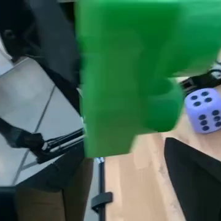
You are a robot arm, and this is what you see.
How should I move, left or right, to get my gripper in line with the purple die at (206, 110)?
Right.
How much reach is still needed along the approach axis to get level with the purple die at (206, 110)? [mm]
About 315mm.
